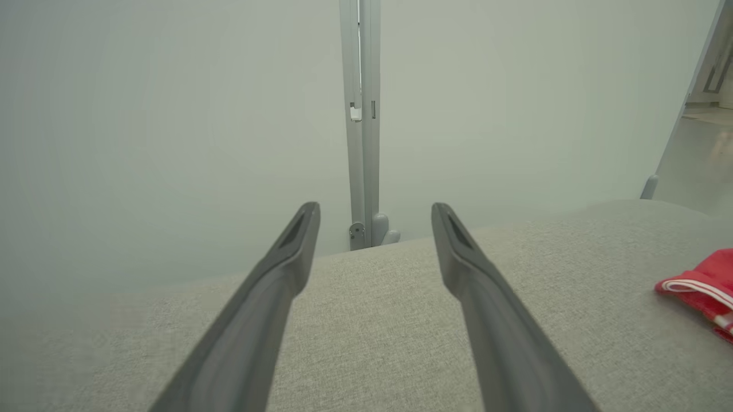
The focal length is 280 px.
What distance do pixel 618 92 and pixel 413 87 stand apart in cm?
60.0

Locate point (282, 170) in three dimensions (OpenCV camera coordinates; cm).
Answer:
(-16.6, -5.4, 55.7)

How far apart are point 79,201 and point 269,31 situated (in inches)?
17.71

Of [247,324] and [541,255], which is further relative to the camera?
[541,255]

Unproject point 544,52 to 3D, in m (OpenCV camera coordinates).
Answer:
(0.401, -0.327, 0.615)

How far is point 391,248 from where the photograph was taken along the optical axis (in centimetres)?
35.6

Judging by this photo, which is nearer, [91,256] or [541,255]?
[541,255]

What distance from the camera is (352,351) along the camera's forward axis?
0.698 feet

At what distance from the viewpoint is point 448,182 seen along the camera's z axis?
693 millimetres

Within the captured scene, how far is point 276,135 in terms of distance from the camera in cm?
52.6

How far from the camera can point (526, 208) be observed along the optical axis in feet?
2.637

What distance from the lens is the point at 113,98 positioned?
17.00 inches

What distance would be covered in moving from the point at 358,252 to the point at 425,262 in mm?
83

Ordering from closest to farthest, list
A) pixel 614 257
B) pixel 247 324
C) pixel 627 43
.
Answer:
1. pixel 247 324
2. pixel 614 257
3. pixel 627 43

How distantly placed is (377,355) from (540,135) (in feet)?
2.367

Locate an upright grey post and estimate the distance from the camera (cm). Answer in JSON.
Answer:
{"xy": [355, 114], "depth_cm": 55.7}

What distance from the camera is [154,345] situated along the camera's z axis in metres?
0.220

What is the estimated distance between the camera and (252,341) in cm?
6.0
